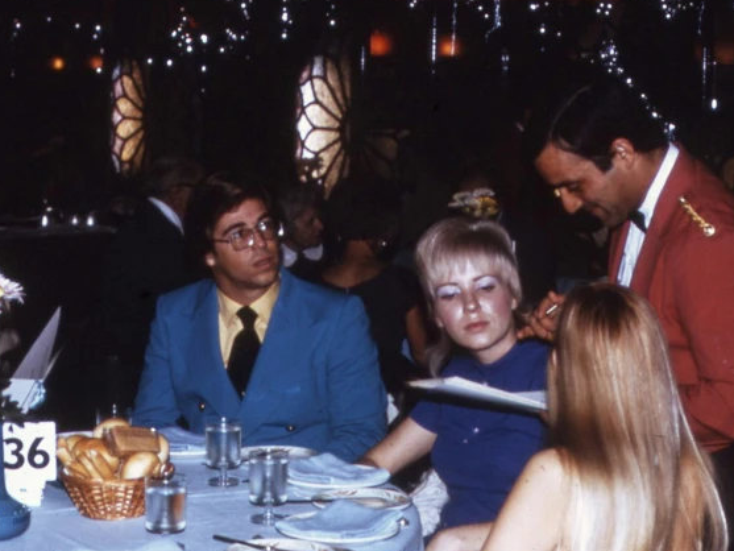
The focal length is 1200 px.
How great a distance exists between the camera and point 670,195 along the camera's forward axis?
2845mm

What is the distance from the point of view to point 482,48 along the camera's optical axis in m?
12.8

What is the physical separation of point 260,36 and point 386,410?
907 cm

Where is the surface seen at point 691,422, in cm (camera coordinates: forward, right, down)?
(266, 72, 33)

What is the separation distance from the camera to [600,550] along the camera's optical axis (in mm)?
1918

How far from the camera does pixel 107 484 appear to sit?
7.43ft

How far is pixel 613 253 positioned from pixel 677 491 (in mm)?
1305

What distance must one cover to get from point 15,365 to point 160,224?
67.4 inches

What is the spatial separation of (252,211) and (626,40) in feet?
24.7

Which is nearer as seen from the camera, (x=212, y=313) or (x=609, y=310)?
(x=609, y=310)

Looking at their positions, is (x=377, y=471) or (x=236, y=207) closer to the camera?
(x=377, y=471)

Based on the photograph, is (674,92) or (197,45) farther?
(197,45)

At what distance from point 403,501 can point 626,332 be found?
2.32 feet

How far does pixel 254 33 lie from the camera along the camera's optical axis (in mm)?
12313

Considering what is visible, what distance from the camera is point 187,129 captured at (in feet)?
42.5

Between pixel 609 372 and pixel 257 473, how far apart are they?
0.79 meters

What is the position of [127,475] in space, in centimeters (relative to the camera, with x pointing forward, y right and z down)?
(230, -46, 39)

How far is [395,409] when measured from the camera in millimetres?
4251

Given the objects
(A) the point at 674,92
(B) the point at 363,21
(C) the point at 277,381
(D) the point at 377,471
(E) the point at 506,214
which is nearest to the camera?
(D) the point at 377,471

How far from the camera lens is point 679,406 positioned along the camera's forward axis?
2.02m

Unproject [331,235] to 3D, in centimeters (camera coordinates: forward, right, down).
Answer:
(791, -24, -27)

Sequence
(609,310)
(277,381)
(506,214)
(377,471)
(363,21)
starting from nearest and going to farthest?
1. (609,310)
2. (377,471)
3. (277,381)
4. (506,214)
5. (363,21)

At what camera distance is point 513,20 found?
1163 centimetres
